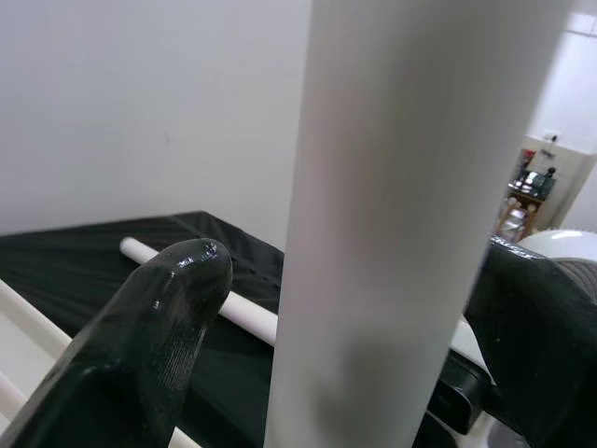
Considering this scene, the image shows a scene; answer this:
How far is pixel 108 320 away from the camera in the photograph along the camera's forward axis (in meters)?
0.061

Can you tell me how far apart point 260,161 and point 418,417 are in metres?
0.791

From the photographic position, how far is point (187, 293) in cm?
7.5

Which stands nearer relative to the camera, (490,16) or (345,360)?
(490,16)

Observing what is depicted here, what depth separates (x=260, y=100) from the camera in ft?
2.588

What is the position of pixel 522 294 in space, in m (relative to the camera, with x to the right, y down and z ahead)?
(0.041, 0.013, 0.070)

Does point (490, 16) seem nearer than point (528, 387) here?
Yes

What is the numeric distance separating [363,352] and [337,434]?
0.021 m

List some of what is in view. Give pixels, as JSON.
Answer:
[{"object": "leg", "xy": [410, 224]}]

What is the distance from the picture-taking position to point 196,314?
0.078 m

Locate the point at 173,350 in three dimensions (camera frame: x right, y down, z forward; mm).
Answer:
(-24, 22, 67)

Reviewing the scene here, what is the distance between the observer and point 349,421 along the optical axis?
0.220ft

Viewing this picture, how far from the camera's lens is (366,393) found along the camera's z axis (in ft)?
0.210

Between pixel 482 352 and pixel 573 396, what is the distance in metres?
0.017

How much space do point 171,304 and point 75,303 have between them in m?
0.440

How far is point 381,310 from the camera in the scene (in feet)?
0.186

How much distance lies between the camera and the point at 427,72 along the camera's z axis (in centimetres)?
4.2

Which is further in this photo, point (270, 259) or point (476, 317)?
point (270, 259)
